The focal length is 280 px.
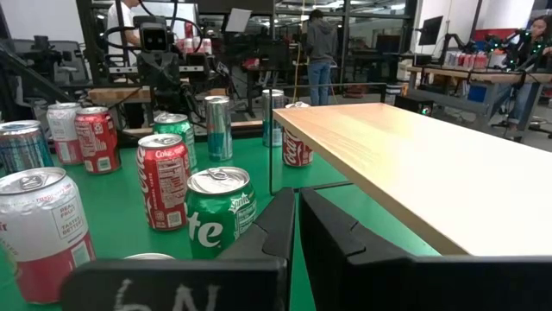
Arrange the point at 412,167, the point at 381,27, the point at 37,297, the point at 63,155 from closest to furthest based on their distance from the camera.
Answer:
the point at 412,167, the point at 37,297, the point at 63,155, the point at 381,27

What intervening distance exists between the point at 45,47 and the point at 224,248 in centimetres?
136.2

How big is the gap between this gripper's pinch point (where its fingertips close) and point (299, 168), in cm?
46.8

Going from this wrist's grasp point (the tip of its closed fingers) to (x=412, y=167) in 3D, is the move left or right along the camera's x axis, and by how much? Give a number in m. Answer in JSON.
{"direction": "right", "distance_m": 0.099}

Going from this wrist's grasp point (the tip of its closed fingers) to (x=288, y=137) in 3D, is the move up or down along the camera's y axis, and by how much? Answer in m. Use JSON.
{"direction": "up", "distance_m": 0.050}

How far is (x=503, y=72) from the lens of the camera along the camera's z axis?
8.787ft

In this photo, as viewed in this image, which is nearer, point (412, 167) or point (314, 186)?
point (412, 167)

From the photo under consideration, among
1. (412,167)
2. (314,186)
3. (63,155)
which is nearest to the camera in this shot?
(412,167)

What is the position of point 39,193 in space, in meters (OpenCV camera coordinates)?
(-0.202, 0.034, 0.239)

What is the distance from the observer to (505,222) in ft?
0.50

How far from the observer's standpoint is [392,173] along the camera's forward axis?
0.699 feet

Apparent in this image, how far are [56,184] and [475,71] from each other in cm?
338.4

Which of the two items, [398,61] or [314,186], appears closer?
[314,186]

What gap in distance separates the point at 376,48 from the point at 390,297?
16.134 feet

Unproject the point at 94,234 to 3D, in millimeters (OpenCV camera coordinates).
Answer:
(-243, 109, 374)

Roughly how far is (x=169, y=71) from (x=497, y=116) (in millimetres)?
3822

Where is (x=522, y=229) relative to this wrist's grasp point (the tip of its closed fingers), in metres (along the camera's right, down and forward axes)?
(0.120, 0.022, 0.038)

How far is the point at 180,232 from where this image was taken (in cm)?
37.8

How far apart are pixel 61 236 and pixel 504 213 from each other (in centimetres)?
34.3

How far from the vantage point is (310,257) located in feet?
0.29

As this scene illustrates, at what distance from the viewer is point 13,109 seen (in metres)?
0.61

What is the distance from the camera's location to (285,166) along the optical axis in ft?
1.94

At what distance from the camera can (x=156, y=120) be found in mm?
456

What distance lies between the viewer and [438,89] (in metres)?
3.50

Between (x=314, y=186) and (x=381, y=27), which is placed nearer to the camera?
(x=314, y=186)

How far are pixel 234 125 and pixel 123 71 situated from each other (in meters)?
0.35

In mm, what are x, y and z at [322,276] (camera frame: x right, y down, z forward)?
(13, 32, 74)
